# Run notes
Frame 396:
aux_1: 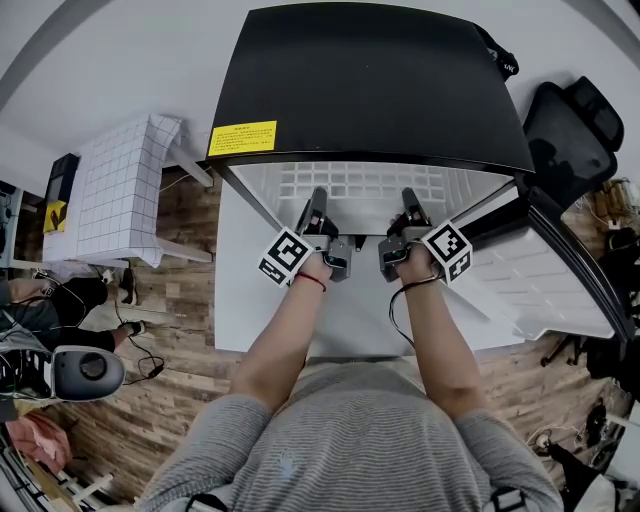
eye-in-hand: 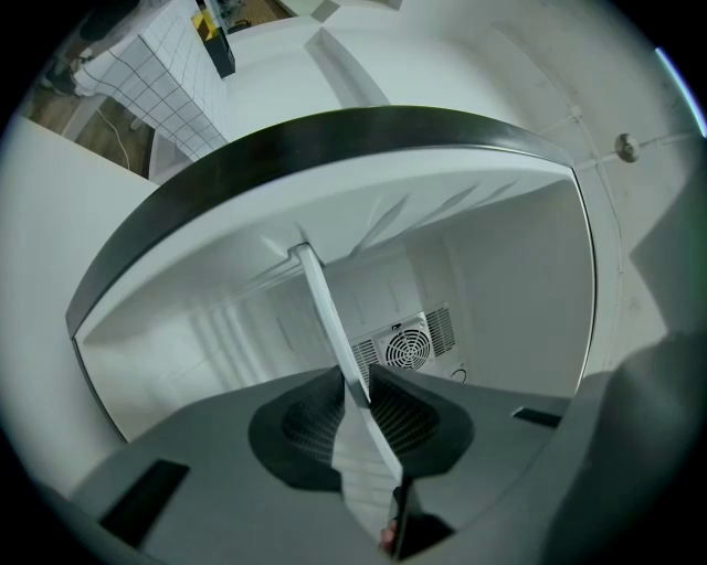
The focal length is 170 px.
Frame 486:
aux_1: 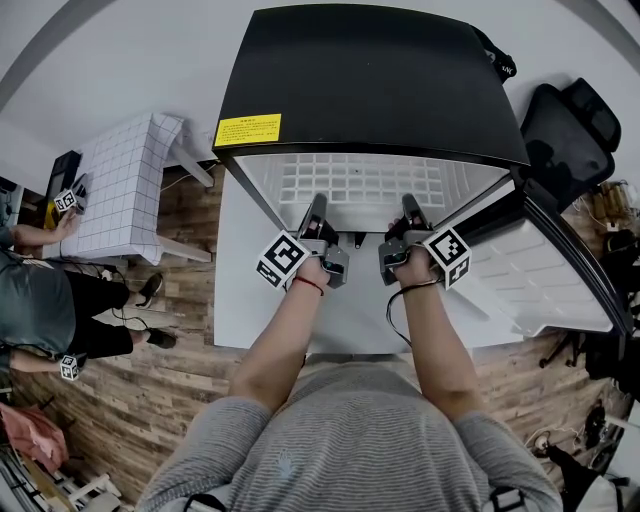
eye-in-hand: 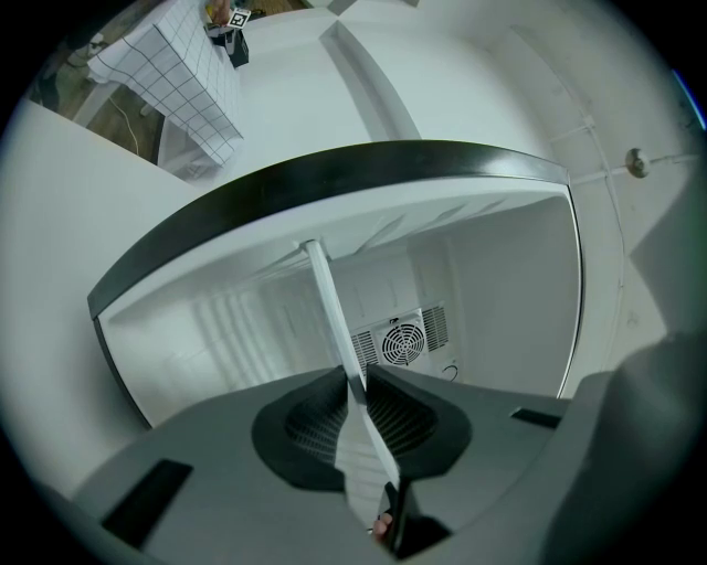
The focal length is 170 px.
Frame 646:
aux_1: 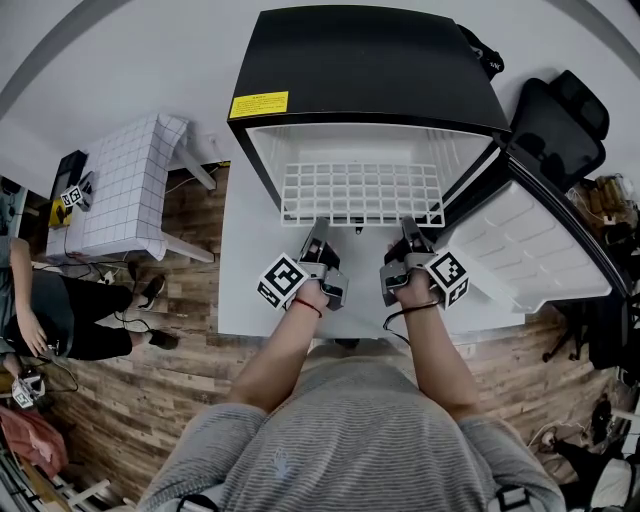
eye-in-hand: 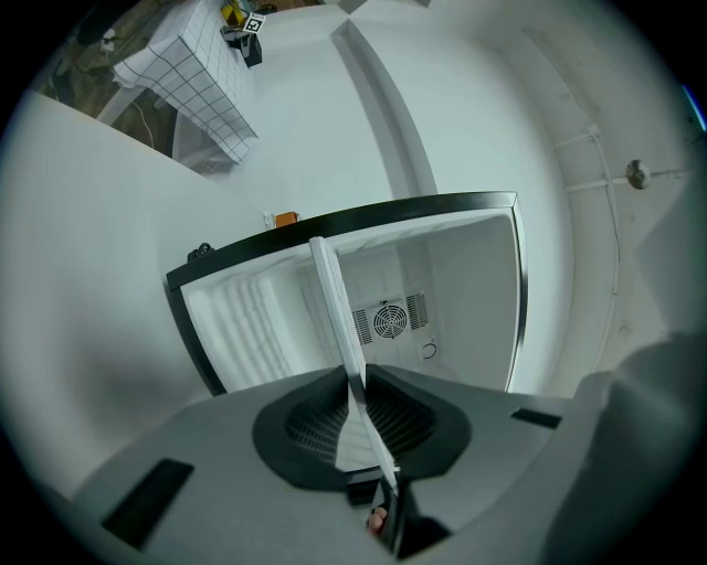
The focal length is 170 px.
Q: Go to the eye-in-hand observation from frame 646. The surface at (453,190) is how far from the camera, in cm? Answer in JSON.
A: {"result_cm": 69.2}
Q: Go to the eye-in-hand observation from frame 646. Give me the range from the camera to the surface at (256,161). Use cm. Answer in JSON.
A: {"result_cm": 64.9}
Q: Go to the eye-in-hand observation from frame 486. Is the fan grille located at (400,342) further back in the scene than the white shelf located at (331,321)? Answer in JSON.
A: {"result": true}
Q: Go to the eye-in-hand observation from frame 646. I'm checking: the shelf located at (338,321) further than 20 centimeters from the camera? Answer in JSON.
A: {"result": false}
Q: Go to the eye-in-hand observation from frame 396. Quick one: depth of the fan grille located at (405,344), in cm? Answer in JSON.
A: {"result_cm": 26.5}
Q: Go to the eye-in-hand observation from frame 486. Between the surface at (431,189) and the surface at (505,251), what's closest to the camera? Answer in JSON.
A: {"result": "surface at (431,189)"}
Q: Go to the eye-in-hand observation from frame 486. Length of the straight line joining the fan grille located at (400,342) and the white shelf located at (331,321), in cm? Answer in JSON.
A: {"result_cm": 22.8}
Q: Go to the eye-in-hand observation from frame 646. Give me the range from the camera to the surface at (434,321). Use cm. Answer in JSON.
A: {"result_cm": 41.2}
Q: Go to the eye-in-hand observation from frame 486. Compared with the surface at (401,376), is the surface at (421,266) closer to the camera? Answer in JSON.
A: {"result": false}
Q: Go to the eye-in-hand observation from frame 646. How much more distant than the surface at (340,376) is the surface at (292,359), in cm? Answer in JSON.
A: {"result_cm": 24.4}
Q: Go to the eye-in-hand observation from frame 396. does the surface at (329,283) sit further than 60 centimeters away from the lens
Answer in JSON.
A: {"result": false}
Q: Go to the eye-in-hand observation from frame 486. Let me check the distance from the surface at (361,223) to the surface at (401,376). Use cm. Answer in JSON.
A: {"result_cm": 8.6}
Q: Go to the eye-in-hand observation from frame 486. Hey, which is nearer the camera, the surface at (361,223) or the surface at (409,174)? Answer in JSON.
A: {"result": "surface at (409,174)"}
